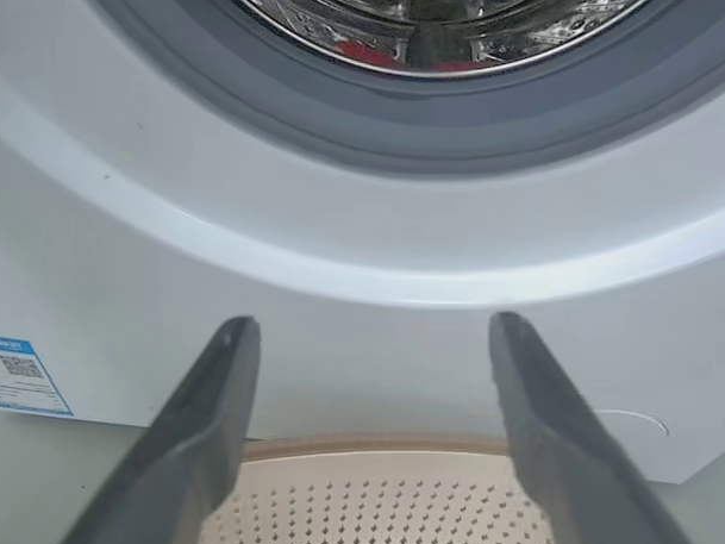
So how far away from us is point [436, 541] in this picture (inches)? ~17.7 inches
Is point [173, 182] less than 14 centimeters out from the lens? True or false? false
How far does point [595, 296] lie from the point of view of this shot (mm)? ~329 millimeters
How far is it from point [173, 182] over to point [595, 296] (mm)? ~244 millimeters
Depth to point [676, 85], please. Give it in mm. ~253 millimeters
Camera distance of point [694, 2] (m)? ~0.259 meters
